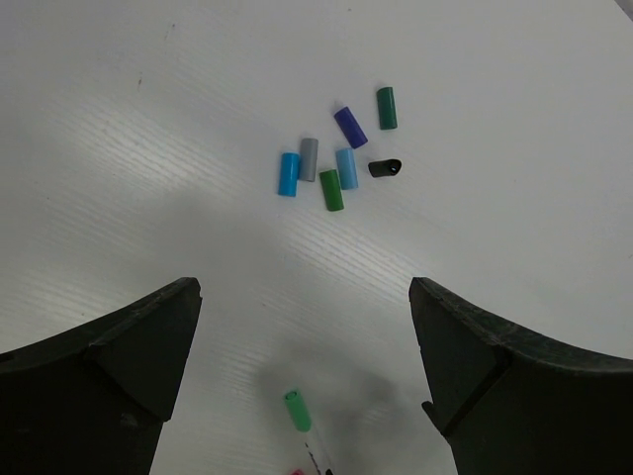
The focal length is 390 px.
the green-ended pen seen at [295, 403] forward offset from the gripper tips along the tool axis	0.3 inches
the green-ended pen seen at [295, 403] lateral side vs the fingertips	left
